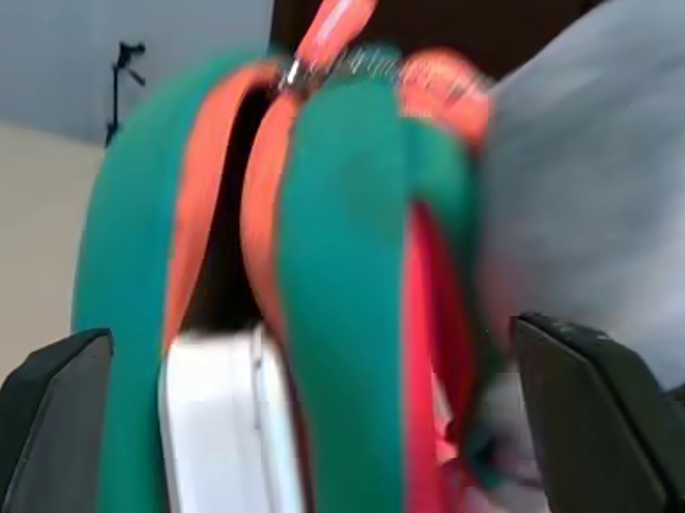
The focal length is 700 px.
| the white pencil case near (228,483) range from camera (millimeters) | 154 |
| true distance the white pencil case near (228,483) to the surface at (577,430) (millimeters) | 84 |
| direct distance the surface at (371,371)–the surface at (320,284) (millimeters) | 22 |
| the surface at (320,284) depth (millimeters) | 155 |
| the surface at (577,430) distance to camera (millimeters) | 100 |
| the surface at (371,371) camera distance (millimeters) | 153 |
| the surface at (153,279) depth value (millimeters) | 162 |
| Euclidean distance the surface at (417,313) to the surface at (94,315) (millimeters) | 77 |
